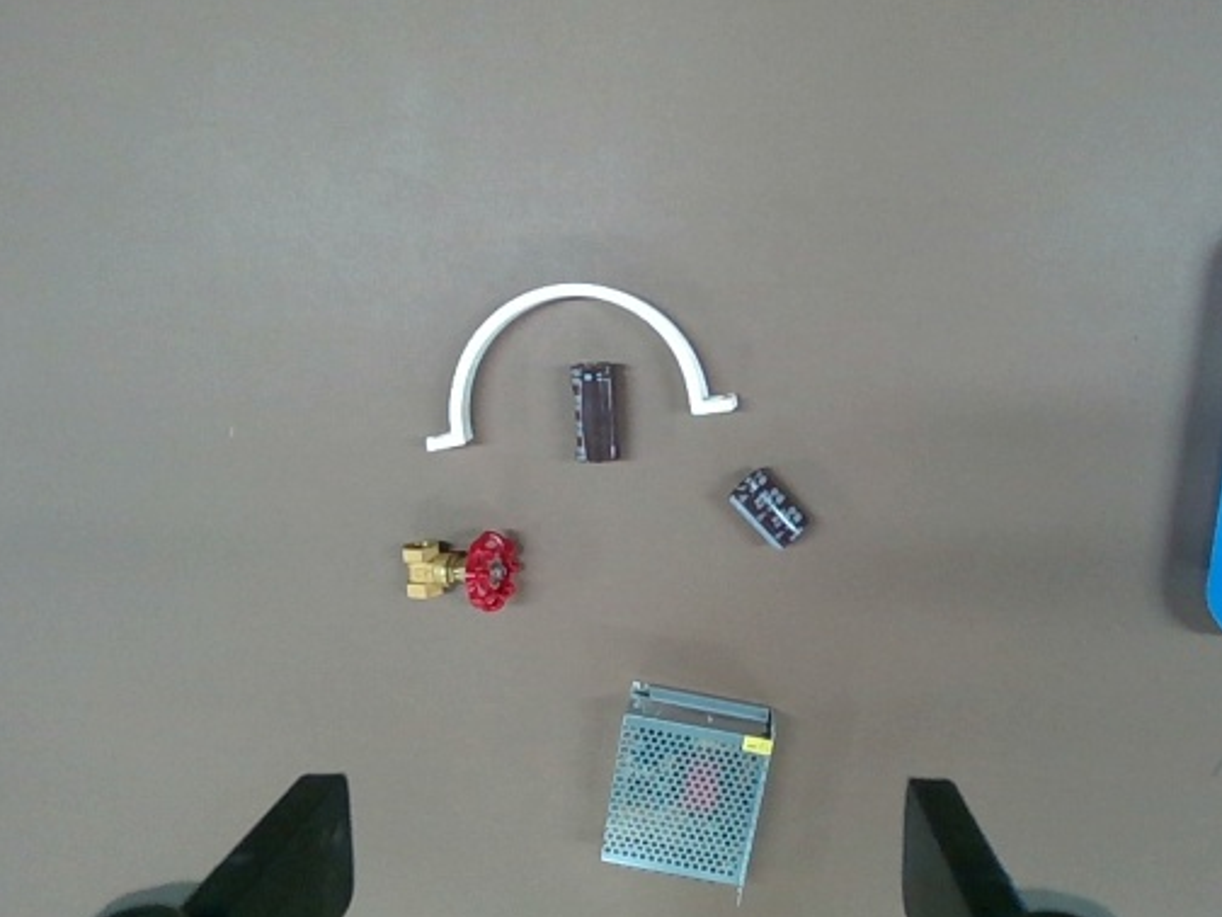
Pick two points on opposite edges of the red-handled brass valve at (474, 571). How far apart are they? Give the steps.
Real span ≈ 7.1 cm
Edges: (410, 571), (517, 571)
Apparent span = 517 − 410 = 107 px
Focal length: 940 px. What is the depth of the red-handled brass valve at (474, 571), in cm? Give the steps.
Depth = focal length × real span ÷ apparent span = 940 × 7.1 ÷ 107 = 62.4 cm
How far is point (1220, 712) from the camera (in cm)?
62.6
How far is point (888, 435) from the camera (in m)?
0.606
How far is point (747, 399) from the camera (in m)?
0.607
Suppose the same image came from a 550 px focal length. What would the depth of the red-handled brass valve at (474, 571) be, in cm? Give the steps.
Depth = focal length × real span ÷ apparent span = 550 × 7.1 ÷ 107 = 36.5 cm
